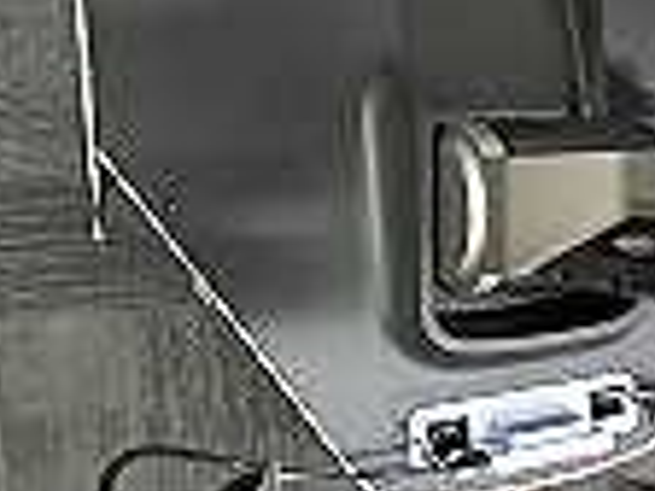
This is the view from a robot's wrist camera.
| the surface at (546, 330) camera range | 42.4 centimeters. |
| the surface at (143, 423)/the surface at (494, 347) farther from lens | The surface at (143, 423). |
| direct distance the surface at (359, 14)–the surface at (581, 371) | 35.6 centimeters. |
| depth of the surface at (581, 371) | 45.7 centimeters. |
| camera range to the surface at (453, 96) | 44.9 centimeters. |
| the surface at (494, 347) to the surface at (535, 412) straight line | 9.0 centimeters. |
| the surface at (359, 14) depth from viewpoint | 40.4 centimeters. |
